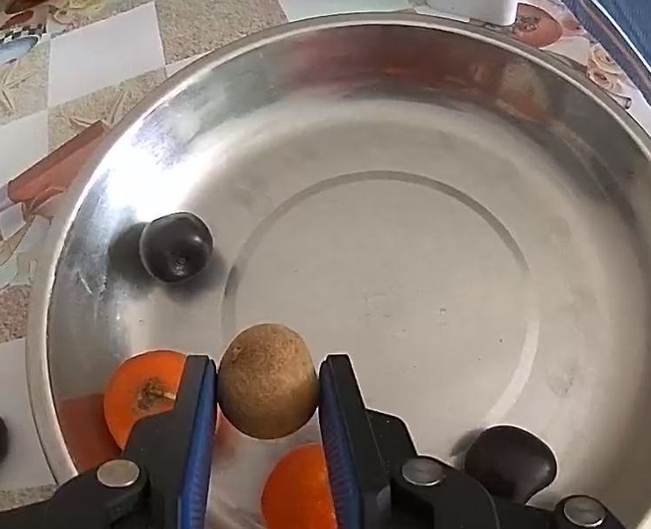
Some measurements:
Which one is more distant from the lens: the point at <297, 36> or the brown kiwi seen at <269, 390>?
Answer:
The point at <297, 36>
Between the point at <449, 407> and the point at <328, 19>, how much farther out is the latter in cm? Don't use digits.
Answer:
Four centimetres
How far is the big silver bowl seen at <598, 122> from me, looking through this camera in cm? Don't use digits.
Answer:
Eighteen centimetres
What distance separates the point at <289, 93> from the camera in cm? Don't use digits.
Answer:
Twenty-one centimetres
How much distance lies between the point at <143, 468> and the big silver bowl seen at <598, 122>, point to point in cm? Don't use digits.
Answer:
Nineteen centimetres
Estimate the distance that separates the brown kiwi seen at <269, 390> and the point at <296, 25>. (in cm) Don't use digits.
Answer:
Sixteen centimetres
